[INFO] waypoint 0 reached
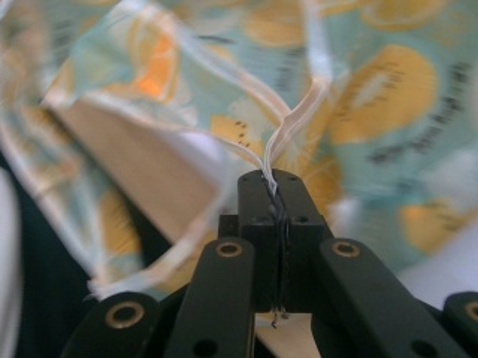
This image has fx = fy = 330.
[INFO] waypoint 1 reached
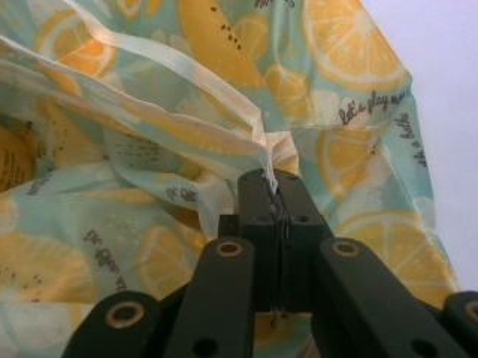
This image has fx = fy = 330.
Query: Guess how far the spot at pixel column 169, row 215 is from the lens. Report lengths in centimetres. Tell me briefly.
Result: Maybe 10.2 cm.
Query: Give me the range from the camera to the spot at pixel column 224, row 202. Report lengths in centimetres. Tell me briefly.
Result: Somewhere near 10.8 cm.
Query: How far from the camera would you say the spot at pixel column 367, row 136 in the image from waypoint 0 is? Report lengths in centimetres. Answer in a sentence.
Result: The camera is 15.8 cm from the spot at pixel column 367, row 136 in the image from waypoint 0.
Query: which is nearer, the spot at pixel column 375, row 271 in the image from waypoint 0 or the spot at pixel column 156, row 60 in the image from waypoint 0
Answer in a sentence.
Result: The spot at pixel column 375, row 271 in the image from waypoint 0 is in front.
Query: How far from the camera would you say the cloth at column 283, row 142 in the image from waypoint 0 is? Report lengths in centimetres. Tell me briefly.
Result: Roughly 15.0 cm from the viewpoint.
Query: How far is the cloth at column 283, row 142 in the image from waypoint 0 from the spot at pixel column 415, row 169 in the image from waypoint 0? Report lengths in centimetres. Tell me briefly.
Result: Best guess: 6.0 cm.
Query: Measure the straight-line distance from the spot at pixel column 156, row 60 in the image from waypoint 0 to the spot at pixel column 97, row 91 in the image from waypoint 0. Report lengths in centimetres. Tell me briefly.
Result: Roughly 4.2 cm.
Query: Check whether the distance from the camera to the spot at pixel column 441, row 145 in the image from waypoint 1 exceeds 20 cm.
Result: No
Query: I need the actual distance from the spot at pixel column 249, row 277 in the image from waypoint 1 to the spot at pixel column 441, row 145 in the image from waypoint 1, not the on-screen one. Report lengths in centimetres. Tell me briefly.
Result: About 12.4 cm.
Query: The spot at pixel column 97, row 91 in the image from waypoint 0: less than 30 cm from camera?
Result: Yes
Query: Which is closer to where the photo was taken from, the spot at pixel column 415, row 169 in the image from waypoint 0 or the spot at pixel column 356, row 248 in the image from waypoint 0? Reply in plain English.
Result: Should be the spot at pixel column 356, row 248 in the image from waypoint 0.
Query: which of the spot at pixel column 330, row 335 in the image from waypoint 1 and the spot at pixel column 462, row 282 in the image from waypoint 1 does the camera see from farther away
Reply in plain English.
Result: Looks like the spot at pixel column 462, row 282 in the image from waypoint 1.
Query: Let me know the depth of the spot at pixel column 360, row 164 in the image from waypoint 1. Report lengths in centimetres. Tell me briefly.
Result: Estimated at 12.0 cm.
